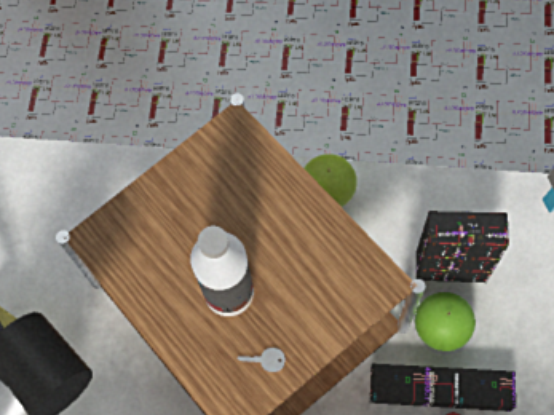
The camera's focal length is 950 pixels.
From the look of it, the box @ x=443, y=387 is 123cm from the camera.
The spot at pixel x=94, y=286 has a depth from the camera of 132cm.
In camera coordinates, the spot at pixel x=433, y=249 has a depth of 119cm.
From where the picture was taken, the spot at pixel x=494, y=399 is about 122cm away.
The depth of the spot at pixel x=155, y=200 exceeds that of the spot at pixel x=7, y=399 by 29cm.
